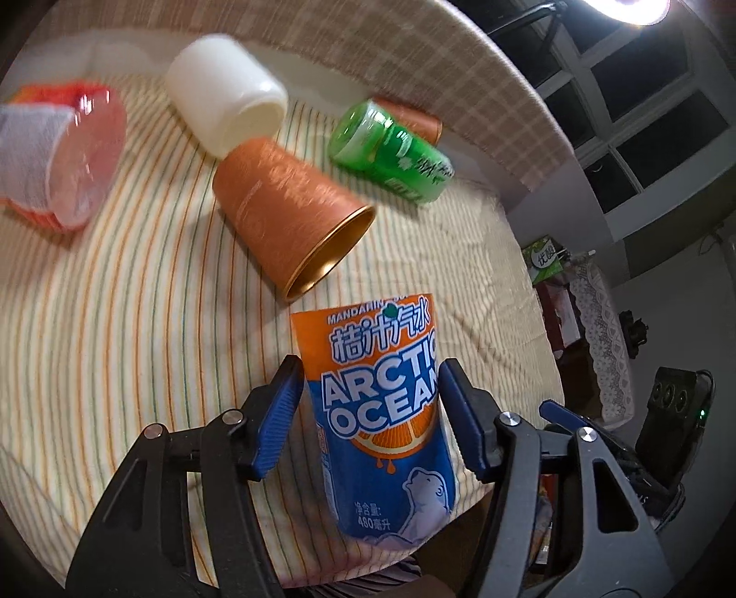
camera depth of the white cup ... 131 mm
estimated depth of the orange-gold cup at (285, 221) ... 129 mm
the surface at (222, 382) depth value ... 131 mm
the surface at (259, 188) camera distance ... 131 mm
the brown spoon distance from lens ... not in this picture
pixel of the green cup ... (395, 152)
